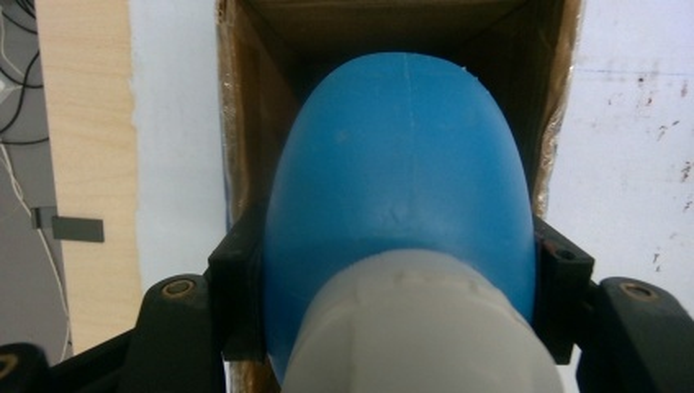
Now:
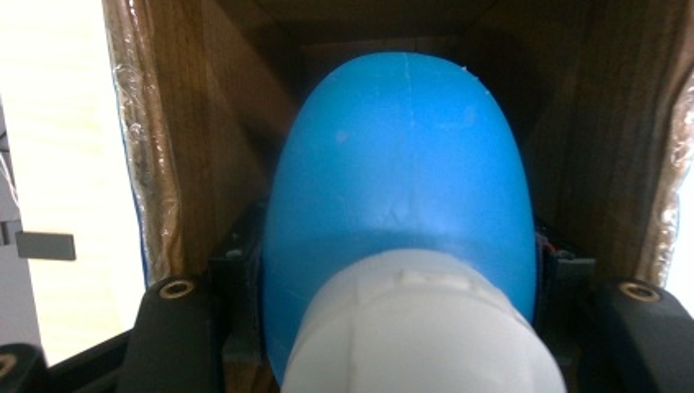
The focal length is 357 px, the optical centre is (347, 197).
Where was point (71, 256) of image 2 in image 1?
[100, 238]
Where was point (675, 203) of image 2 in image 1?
[545, 191]
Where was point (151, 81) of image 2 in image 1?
[237, 110]
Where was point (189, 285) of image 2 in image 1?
on the gripper
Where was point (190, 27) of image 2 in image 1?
[253, 71]
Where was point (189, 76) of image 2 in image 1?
[252, 104]
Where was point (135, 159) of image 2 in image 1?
[226, 158]
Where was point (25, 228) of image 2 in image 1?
[60, 213]
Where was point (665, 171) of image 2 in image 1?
[539, 172]
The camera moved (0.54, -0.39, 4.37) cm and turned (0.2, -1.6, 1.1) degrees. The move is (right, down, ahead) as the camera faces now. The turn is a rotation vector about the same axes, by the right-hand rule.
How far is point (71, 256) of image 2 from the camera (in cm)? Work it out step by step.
Match in image 1: (100, 238)
Lens distortion: small
With the camera's turn undone = (100, 238) rotated by (-0.2, 1.6, -1.1) degrees = (115, 243)
Shift in x = 115 − 71 = 44 px
Pixels from centre = 115 − 347 = -232 px
Depth = (focal length × move right − pixels from centre × move ahead) / shift = (357 × 0.54 − (-232) × 4.37) / 44 = (192.78 − (-1013.84)) / 44 = 1206.62 / 44 = 27.4 cm
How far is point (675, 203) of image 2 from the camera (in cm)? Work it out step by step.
Match in image 1: (545, 191)
Lens distortion: small
With the camera's turn undone = (545, 191) rotated by (-0.2, 1.6, -1.1) degrees = (558, 188)
Shift in x = 558 − 675 = -117 px
Pixels from centre = 558 − 347 = 211 px
Depth = (focal length × move right − pixels from centre × move ahead) / shift = (357 × 0.54 − 211 × 4.37) / (-117) = (192.78 − 922.07) / (-117) = -729.29 / (-117) = 6.2 cm
